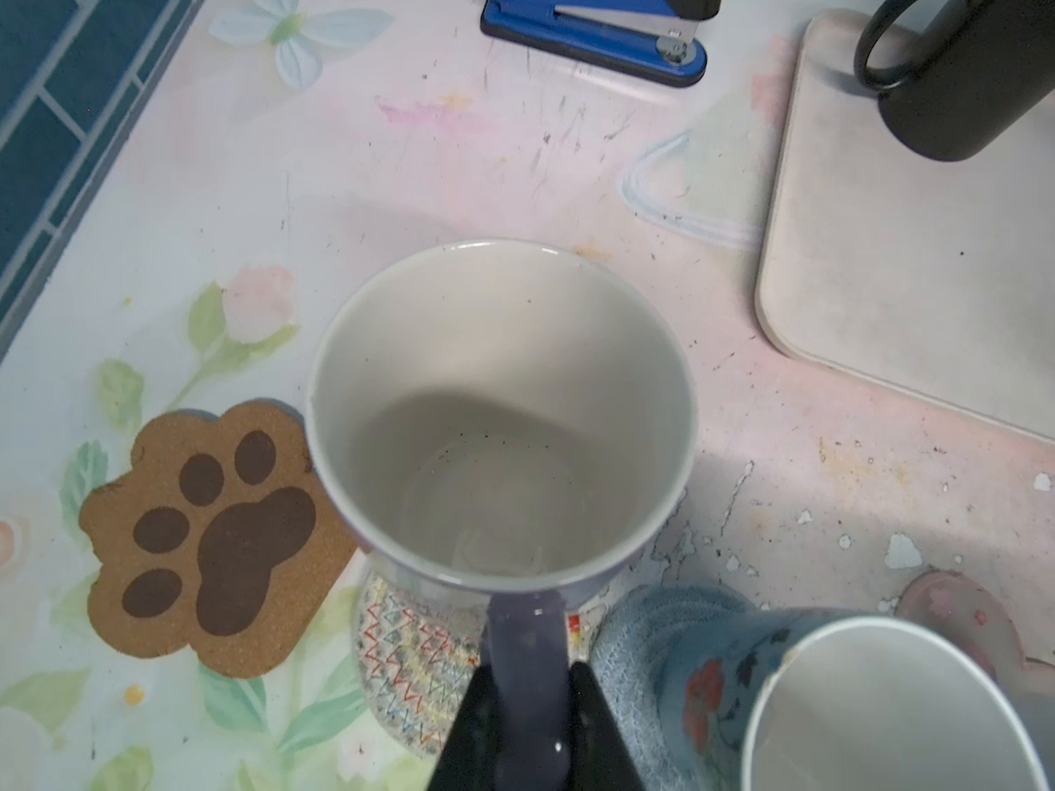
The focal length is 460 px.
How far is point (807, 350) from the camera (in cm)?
27.2
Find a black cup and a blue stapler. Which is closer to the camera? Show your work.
Black cup: at (1027, 18), depth ≈ 24.5 cm
Blue stapler: at (618, 16), depth ≈ 29.6 cm
Compare the depths: 24.5 < 29.6
Closer to the camera: black cup
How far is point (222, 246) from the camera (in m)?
0.26
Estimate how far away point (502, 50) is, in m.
0.32
